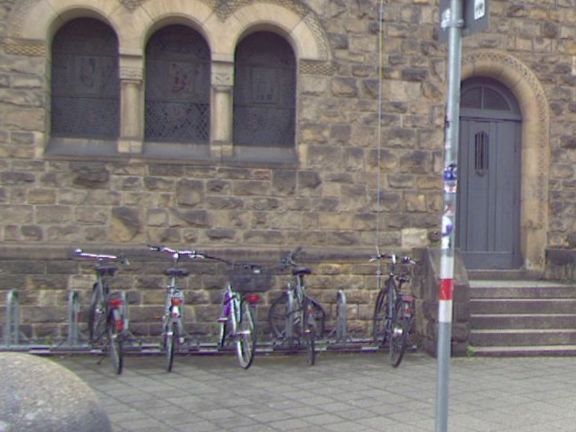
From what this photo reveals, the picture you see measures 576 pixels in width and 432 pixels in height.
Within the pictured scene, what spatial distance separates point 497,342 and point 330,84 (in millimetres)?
3661

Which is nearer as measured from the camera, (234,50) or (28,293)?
(28,293)

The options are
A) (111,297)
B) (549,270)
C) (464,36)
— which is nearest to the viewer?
(464,36)

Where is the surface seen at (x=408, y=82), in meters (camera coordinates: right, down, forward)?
(1.53, -1.63, 11.06)

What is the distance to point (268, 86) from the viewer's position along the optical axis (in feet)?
37.1

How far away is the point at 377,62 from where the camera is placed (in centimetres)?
1106

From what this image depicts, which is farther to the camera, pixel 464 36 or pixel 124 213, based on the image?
pixel 124 213

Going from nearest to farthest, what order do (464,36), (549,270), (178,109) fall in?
(464,36), (178,109), (549,270)

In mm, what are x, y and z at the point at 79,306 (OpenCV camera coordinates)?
(-2170, 947, 9970)

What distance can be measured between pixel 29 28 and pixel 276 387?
522cm

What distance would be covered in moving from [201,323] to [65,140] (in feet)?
8.61

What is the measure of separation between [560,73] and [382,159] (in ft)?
10.9

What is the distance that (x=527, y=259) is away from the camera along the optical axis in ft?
40.2

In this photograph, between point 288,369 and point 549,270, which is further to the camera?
point 549,270

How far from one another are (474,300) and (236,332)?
3.16 metres

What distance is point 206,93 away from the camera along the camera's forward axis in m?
11.3

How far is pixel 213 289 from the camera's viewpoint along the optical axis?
35.1 feet

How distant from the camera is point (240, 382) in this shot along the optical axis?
27.2ft

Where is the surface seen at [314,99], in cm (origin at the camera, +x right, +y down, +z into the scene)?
(35, -137, 1097)

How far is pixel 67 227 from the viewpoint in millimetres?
10651

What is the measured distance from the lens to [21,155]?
10.7 meters

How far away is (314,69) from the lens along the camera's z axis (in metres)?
11.0

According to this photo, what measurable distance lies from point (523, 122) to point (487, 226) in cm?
158
